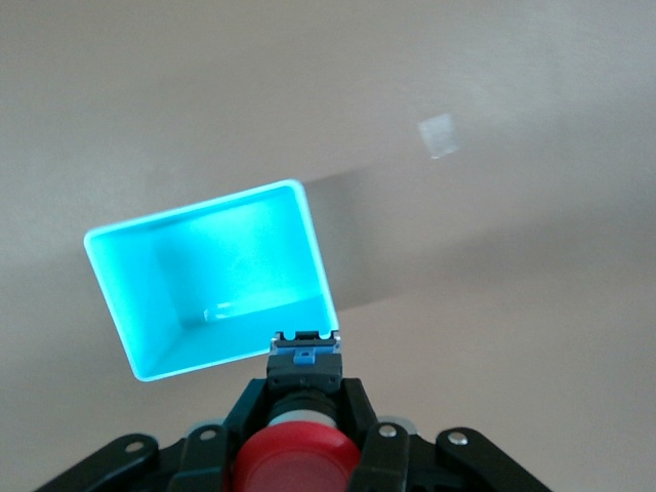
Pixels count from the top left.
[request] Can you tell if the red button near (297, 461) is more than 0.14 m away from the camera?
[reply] no
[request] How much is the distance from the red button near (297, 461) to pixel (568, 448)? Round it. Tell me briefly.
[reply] It's about 0.37 m.
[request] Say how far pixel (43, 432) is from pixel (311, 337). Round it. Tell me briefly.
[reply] Straight line: 0.33 m.
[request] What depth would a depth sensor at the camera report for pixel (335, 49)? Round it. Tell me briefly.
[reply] It's roughly 0.30 m from the lens.
